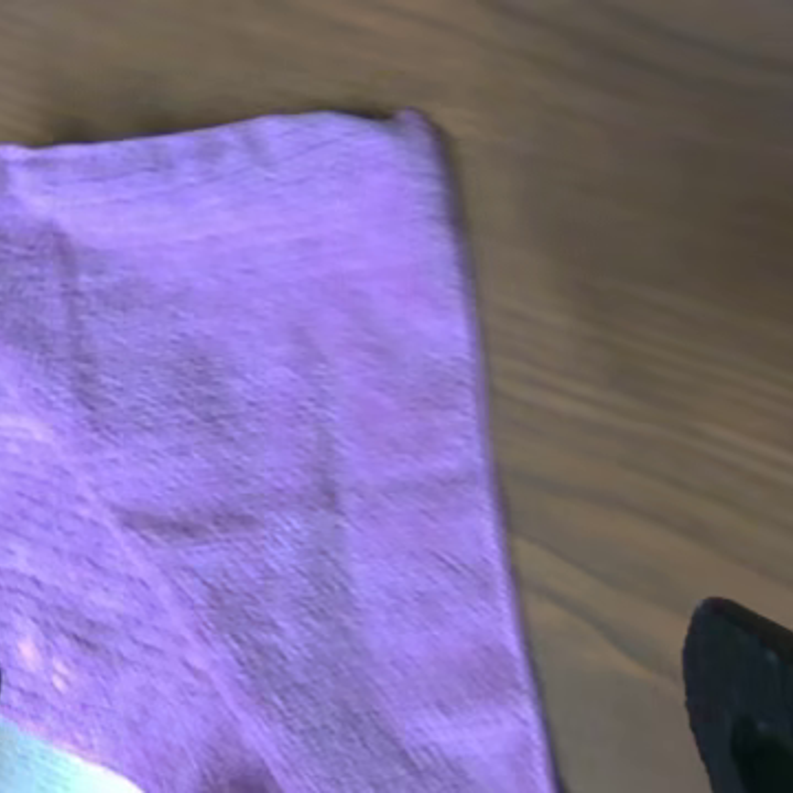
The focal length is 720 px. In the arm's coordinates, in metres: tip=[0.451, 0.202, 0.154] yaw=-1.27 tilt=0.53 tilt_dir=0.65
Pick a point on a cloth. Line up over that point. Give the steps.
Cloth: pixel (214, 536)
Where the gripper would land: (420, 521)
Error right in the image ≈ -0.077 m
Error up in the image ≈ -0.009 m
Image right, in the arm's axes = (cos(yaw), sin(yaw)) = (cos(-1.27), sin(-1.27)) = (0.296, -0.955)
Image up, in the arm's axes = (-sin(yaw), cos(yaw)) = (0.955, 0.296)
Move = error right × image right + error up × image up = -0.077 × (0.296, -0.955) + (-0.009) × (0.955, 0.296) = (-0.031, 0.071) m
Goal = tip + move = (0.451, 0.202) + (-0.031, 0.071) = (0.420, 0.273) m
Length of the move = √((-0.031)² + 0.071²) = 0.077 m
Lined up to begin with (within 0.02 m)? 0.077 ≥ 0.02, so no
